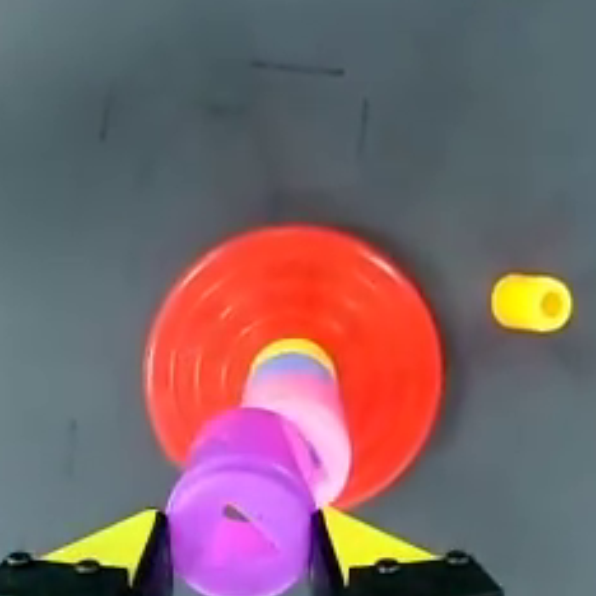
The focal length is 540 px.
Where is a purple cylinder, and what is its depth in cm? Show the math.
Location: (240, 510)
Endpoints: (169, 505), (314, 505)
Apparent size = 314 − 169 = 145 px
True size ≈ 3.0 cm
Distance = focal length × true size / apparent size = 540 × 3.0 / 145 = 11.2 cm
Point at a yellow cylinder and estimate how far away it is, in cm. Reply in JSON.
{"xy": [528, 301], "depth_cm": 25.9}
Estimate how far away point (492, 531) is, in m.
0.311
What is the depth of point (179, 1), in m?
0.302
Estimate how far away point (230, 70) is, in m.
0.303
